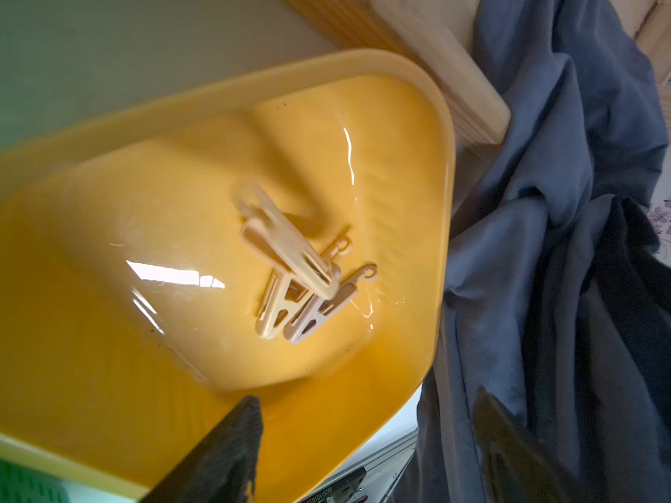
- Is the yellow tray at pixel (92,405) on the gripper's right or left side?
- Left
